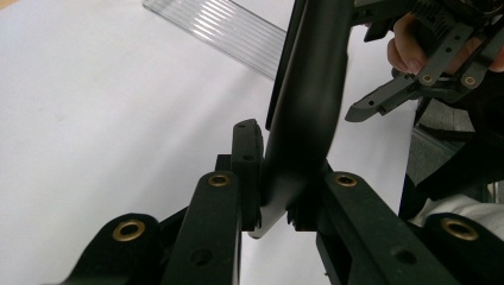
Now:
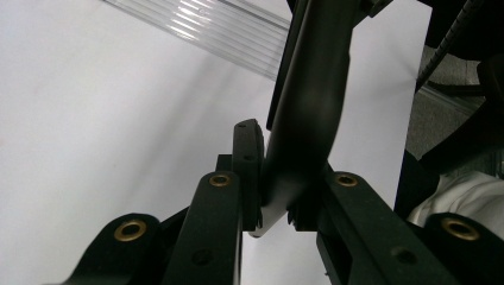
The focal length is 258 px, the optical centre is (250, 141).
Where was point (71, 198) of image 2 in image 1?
[118, 171]
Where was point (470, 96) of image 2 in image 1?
[457, 141]
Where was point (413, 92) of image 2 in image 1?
[413, 117]
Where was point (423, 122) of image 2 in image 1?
[415, 162]
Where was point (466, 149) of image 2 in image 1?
[457, 178]
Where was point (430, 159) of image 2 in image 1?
[424, 188]
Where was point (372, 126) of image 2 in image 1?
[379, 141]
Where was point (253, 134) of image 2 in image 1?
on the gripper
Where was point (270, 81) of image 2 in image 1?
hidden
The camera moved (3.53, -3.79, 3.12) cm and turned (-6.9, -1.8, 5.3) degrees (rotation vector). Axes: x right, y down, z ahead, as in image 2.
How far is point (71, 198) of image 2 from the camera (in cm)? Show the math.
Match in image 1: (118, 171)
Lens distortion: small
Without the rotation = (118, 171) rotated by (6.9, 1.8, -5.3) degrees = (131, 151)
Shift in x = 131 - 71 = 60 px
Pixels from centre = 131 - 250 = -119 px
Depth = (focal length * move right - pixels from centre * move ahead) / shift = (258 * 3.53 - (-119) * 3.12) / 60 = (910.74 - (-371.28)) / 60 = 1282.02 / 60 = 21.4 cm
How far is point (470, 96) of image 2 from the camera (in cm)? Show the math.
Match in image 1: (457, 141)
Lens distortion: small
Without the rotation = (457, 141) rotated by (6.9, 1.8, -5.3) degrees = (471, 89)
Shift in y = 89 - 96 = -7 px, too small to triangulate
Depth: about 125.4 cm
